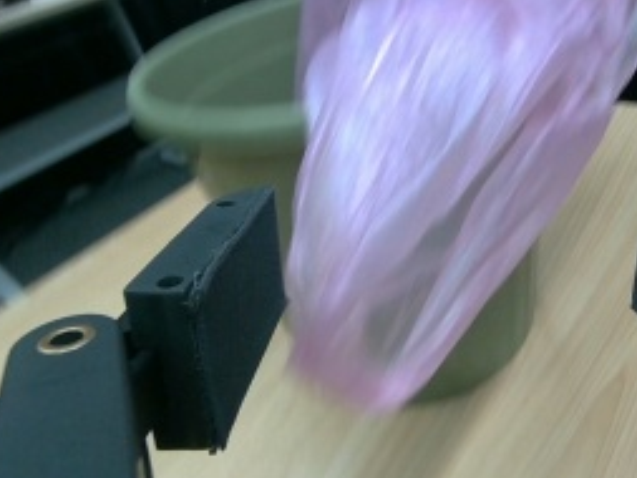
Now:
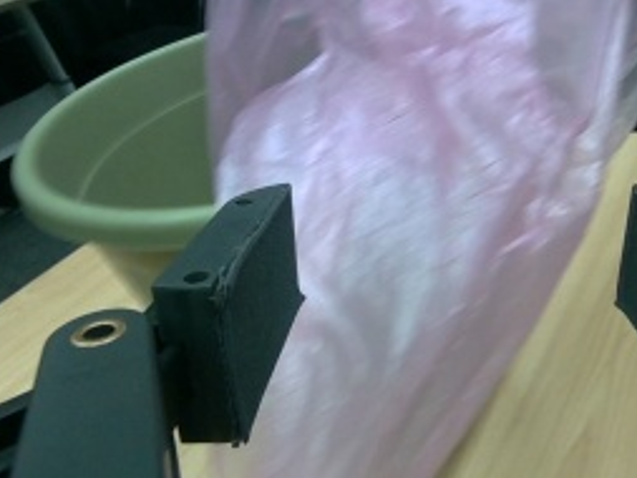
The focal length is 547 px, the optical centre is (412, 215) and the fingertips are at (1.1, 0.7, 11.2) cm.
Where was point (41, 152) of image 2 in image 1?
[147, 84]
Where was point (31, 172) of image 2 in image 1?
[144, 94]
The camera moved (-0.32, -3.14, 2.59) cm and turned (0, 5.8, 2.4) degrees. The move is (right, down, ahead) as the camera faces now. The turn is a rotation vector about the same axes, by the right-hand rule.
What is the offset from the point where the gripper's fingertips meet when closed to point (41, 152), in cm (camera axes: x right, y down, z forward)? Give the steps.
Match in image 1: (147, 84)
Lens distortion: small
Corrected for the turn = (147, 84) rotated by (0, -5.8, -2.4) degrees = (69, 90)
Disparity in y = 90 − 152 = -62 px
Pixels from centre = 90 − 215 = -125 px
Depth = (focal length × move down − pixels from centre × move ahead) / disparity = (547 × (-3.14) − (-125) × 2.59) / (-62) = (-1717.58 − (-323.75)) / (-62) = -1393.83 / (-62) = 22.5 cm
Right of the camera ≈ -15.4 cm
Down from the camera ≈ -2.6 cm
From the fingertips = (right, down, depth) − fingertips = (-15.4, -2.6, 22.5) − (1.1, 0.7, 11.2) = (-16.5, -3.3, 11.3) cm
If I closed now, would that point be between the fingertips? no
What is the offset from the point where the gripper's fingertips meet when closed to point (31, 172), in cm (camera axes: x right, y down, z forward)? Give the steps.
Match in image 1: (144, 94)
Lens distortion: small
Corrected for the turn = (144, 94) rotated by (0, -5.8, -2.4) degrees = (66, 100)
Disparity in y = 100 − 172 = -72 px
Pixels from centre = 100 − 215 = -115 px
Depth = (focal length × move down − pixels from centre × move ahead) / disparity = (547 × (-3.14) − (-115) × 2.59) / (-72) = (-1717.58 − (-297.85)) / (-72) = -1419.73 / (-72) = 19.7 cm
Right of the camera ≈ -13.9 cm
Down from the camera ≈ -1.6 cm
From the fingertips = (right, down, depth) − fingertips = (-13.9, -1.6, 19.7) − (1.1, 0.7, 11.2) = (-15.0, -2.3, 8.5) cm
If I closed now, would that point be between the fingertips? no
